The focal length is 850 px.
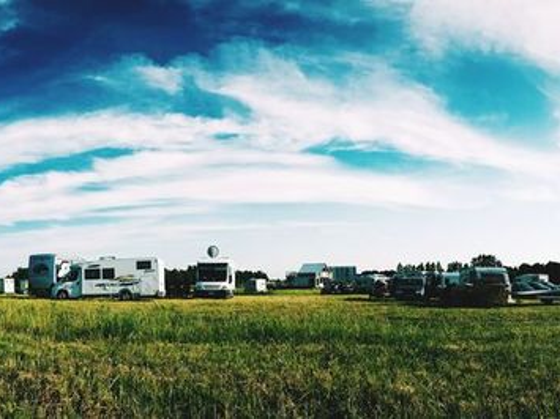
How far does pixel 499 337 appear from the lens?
16.3m

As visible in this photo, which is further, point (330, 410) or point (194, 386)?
point (194, 386)

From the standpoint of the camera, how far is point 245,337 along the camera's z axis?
16.9 m

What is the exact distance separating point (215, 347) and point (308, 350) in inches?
66.7

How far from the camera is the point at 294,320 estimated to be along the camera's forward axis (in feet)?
67.4

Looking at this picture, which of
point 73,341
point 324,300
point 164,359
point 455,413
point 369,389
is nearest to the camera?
point 455,413

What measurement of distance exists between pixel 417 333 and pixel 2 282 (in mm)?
61194

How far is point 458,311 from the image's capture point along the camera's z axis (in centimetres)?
2966

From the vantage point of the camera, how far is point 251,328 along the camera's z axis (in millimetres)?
18500

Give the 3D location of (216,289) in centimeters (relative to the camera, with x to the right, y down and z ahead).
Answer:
(-350, 471, 5181)

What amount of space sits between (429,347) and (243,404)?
622 cm

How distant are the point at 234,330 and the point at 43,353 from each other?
490 cm

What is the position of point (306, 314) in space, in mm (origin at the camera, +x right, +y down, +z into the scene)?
(831, 3012, 24664)

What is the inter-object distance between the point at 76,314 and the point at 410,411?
18561 millimetres

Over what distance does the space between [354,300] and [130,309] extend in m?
18.5

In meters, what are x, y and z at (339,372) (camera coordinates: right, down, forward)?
(0.78, 2.07, 10.82)

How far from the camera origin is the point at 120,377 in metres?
10.8

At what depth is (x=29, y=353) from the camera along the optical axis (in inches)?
561

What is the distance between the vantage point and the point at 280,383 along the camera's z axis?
10043 mm

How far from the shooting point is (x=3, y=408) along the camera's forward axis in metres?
8.85

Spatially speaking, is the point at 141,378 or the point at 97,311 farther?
the point at 97,311

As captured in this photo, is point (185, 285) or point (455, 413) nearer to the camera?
point (455, 413)

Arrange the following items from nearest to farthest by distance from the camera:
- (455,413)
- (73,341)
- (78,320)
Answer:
(455,413), (73,341), (78,320)
